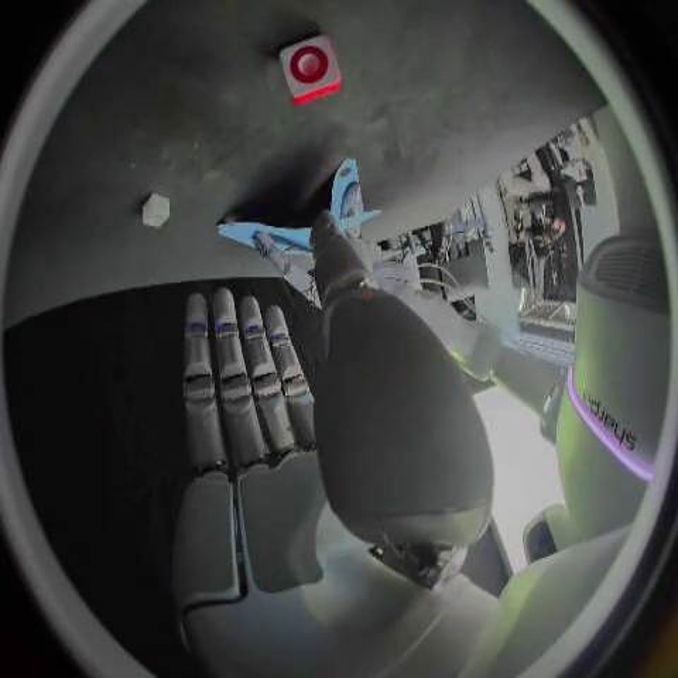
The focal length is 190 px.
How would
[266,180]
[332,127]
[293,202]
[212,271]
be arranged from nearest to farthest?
[332,127] < [266,180] < [293,202] < [212,271]

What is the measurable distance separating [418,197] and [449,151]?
139 millimetres

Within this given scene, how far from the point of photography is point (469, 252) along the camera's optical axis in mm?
1159

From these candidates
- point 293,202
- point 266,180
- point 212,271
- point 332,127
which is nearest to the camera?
point 332,127

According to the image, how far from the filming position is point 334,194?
0.206 meters

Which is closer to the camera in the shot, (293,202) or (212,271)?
(293,202)

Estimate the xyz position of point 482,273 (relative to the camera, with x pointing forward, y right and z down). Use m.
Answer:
(1.137, 1.106, -0.387)

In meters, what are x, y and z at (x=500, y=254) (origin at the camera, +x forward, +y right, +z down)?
(2.025, 2.406, -0.962)

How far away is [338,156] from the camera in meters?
0.149

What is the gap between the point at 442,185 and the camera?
265 mm

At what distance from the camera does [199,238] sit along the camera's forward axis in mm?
177

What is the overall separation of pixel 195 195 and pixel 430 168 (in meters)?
0.278

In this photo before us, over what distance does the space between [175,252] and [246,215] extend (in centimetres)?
9.4

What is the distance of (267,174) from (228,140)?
0.178 ft

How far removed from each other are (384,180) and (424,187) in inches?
3.90

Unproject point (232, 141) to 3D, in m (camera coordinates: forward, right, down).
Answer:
(0.090, -0.068, -0.104)

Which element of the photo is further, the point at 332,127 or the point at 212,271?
the point at 212,271

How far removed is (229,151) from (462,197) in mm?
469

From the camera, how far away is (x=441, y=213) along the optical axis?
1.492 ft

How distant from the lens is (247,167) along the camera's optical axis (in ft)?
0.394

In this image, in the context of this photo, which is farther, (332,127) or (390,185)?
(390,185)

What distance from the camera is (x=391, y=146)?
149 millimetres

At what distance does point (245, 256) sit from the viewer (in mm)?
302
